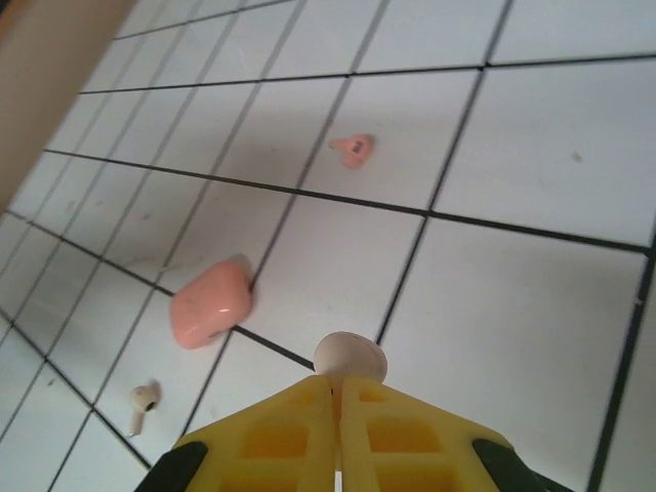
Prompt: Report the depth value at the salmon-pink earbud located at (354, 150). Use centimeters. Roughly is fine. Write numbers in words.
Response: twenty-five centimetres

Prompt: Tell me how far into the scene the point at (622, 360) sits, measured from the camera. Use centimeters. Roughly is fine. Write numbers in words.
Response: fifteen centimetres

Prompt: What's the range from the camera to the point at (640, 265)? Use centimeters. Roughly is fine. Write numbers in words.
Response: sixteen centimetres

